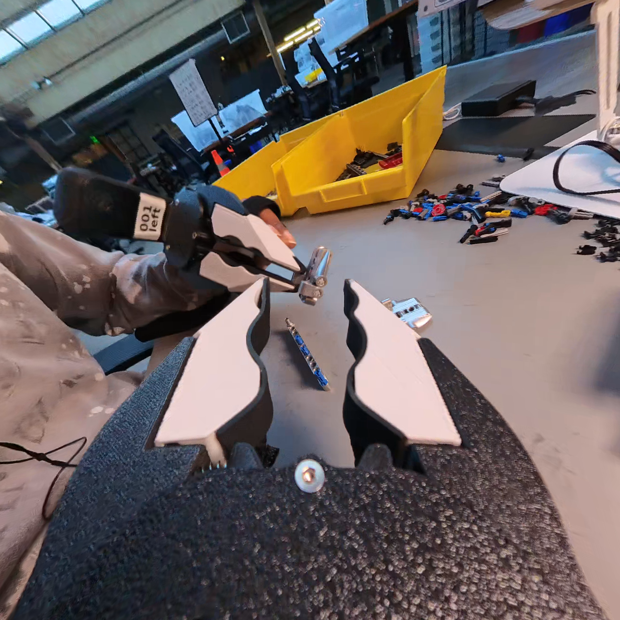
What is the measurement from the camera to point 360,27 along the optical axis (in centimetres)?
303.4

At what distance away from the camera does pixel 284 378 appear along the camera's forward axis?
245 millimetres

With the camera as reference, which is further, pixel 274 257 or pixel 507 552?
pixel 274 257

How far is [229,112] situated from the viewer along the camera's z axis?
2.504m

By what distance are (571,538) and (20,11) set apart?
750.7cm

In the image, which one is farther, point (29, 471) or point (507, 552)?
point (29, 471)

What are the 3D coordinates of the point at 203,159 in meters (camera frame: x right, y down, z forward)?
(-1.305, -1.846, 3.181)

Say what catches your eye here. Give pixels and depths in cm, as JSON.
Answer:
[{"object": "grey table", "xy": [503, 335], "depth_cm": 19.0}, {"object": "silver assembly", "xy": [315, 275], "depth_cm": 17.0}]

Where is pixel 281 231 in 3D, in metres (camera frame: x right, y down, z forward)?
(-0.028, -0.075, 0.250)

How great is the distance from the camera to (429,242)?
30.1 cm

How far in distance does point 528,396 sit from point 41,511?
364 millimetres

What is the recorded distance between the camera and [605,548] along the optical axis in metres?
0.110

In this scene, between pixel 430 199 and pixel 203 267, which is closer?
pixel 203 267

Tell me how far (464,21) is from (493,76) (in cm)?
206.6

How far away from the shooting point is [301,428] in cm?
20.3

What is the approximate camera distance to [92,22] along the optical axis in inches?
185.49

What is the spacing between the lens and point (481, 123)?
48.1 centimetres

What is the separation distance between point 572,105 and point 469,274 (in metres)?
0.399
